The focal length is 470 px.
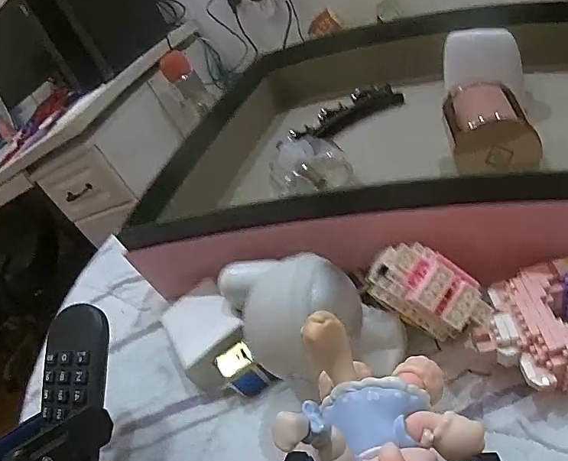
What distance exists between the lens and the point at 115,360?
0.917 ft

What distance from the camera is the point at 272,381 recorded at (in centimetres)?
21.2

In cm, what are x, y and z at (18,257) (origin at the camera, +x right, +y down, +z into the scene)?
(-102.8, 3.5, 161.9)

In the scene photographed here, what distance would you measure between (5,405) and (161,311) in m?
1.920

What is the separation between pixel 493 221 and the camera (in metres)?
0.169

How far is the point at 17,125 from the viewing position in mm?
1802

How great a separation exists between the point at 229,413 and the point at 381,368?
8.2cm

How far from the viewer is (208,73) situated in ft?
4.521

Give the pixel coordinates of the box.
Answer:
(397, 235)

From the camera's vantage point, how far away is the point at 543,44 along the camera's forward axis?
0.305 meters

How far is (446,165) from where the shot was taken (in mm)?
265

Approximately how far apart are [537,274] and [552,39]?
241 millimetres

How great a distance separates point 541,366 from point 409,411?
6.4 centimetres

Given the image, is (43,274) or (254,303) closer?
(254,303)

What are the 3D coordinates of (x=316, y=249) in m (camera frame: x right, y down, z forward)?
(0.015, 0.009, 0.216)

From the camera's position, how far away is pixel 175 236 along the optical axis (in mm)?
251

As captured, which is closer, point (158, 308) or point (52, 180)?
point (158, 308)

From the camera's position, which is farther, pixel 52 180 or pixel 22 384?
pixel 22 384
